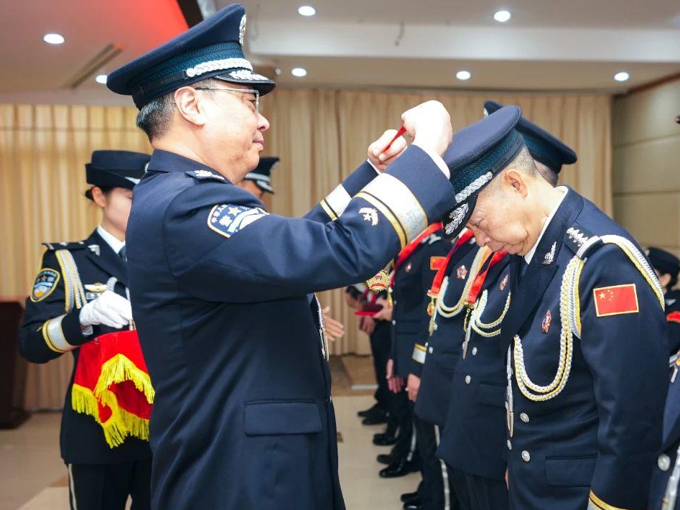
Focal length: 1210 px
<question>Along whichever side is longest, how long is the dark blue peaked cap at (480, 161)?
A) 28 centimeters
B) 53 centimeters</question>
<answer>A</answer>
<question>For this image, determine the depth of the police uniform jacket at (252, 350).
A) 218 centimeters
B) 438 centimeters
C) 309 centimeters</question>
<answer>A</answer>
